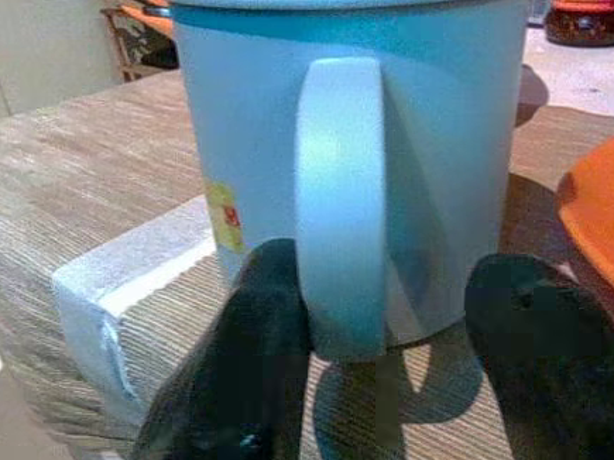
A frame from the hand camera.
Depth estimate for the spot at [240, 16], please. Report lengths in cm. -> The range from the camera to the spot at [240, 16] is 10.1 centimeters.
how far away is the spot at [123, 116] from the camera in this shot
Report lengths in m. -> From the lens, the spot at [123, 116] is about 0.318 meters away.
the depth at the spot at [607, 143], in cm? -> The z-distance from the camera to the spot at [607, 143] is 18.7 centimeters.
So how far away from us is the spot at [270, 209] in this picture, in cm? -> The camera is separated from the spot at [270, 209] by 11.8 centimeters.
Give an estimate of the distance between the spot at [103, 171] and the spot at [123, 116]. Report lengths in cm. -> A string stretched from the spot at [103, 171] to the spot at [123, 116] would measure 8.0 centimeters.
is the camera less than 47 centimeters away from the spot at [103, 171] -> yes
